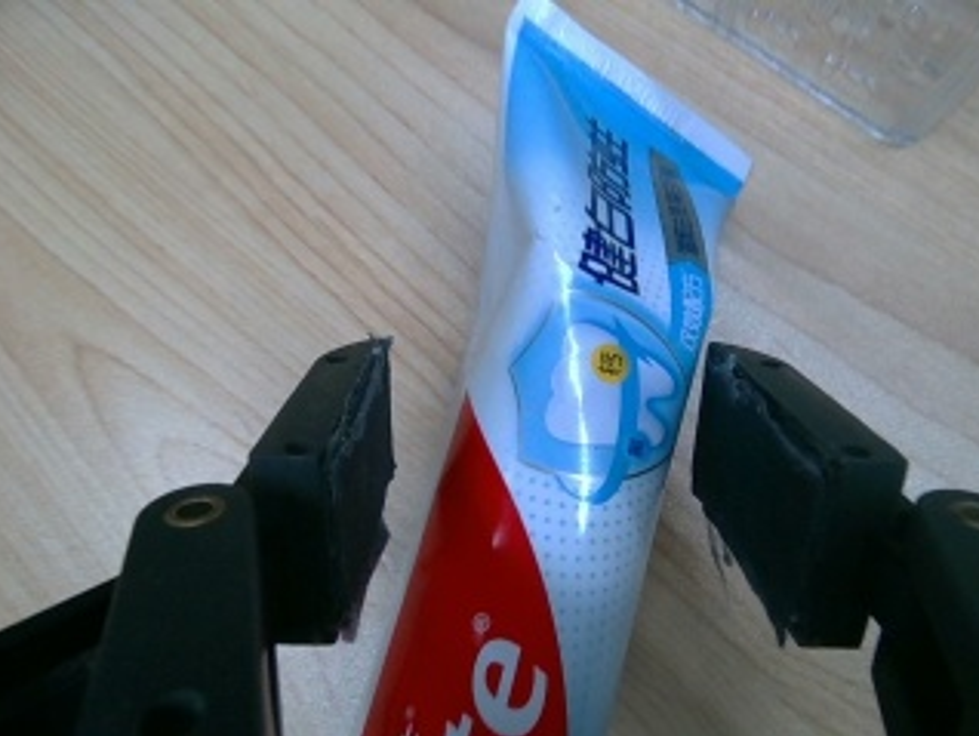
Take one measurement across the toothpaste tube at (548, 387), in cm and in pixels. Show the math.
Actual span ≈ 3.2 cm
Edge pixels: (466, 371), (681, 415)
Span in the image = √((681 − 466)² + (415 − 371)²) = 219 px
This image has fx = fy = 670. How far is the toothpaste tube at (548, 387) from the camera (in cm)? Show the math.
Distance from the camera = focal length × actual span ÷ span in the image = 670 × 3.2 ÷ 219 = 9.8 cm
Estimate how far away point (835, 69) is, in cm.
14.3
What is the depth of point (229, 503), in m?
0.068
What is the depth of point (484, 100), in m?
0.151
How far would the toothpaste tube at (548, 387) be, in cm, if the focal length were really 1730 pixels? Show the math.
Distance from the camera = focal length × actual span ÷ span in the image = 1730 × 3.2 ÷ 219 = 25.3 cm
